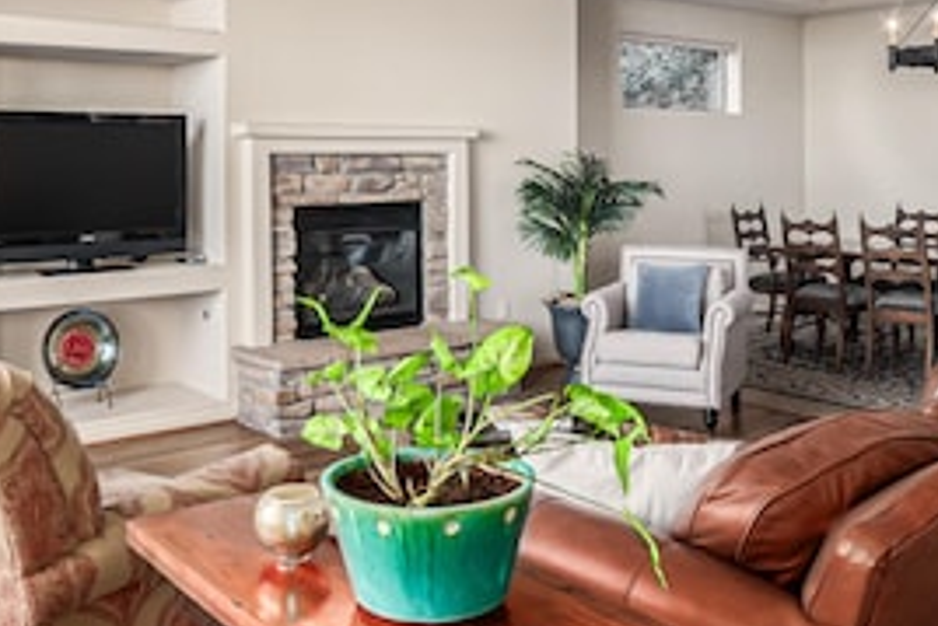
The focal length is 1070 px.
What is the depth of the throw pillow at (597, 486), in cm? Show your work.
Opposite edges: (525, 460), (731, 459)
Actual size ~ 39.1 cm
Apparent size = sqrt((731 - 525)**2 + (460 - 459)**2) = 206 px
Depth = focal length * actual size / apparent size = 1070 * 39.1 / 206 = 203.1 cm
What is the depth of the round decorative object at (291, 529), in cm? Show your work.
Opposite edges: (291, 482), (291, 566)
Actual size ~ 12.9 cm
Apparent size = 566 - 482 = 84 px
Depth = focal length * actual size / apparent size = 1070 * 12.9 / 84 = 164.3 cm
